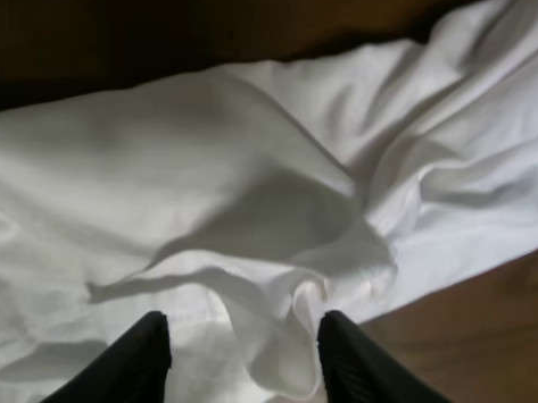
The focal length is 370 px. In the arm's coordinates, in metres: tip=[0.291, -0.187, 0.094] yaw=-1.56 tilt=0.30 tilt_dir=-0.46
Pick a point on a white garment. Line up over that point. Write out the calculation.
White garment: at (246, 196)
Going straight down, the gripper lands at: (220, 245)
Error right in the picture ~ 0.013 m
Error up in the picture ~ 0.021 m
Picture right, in the arm's axes = (cos(yaw), sin(yaw)) = (cos(-1.56), sin(-1.56)) = (0.011, -1.000)
Picture up, in the arm's axes = (-sin(yaw), cos(yaw)) = (1.000, 0.011)
Move = error right * picture right + error up * picture up = 0.013 * (0.011, -1.000) + 0.021 * (1.000, 0.011) = (0.021, -0.013) m
New position = tip + move = (0.291, -0.187) + (0.021, -0.013) = (0.312, -0.200) m
Length of the move = sqrt(0.021**2 + (-0.013)**2) = 0.025 m
Lined up already (within 0.02 m)? 0.025 >= 0.02, so no
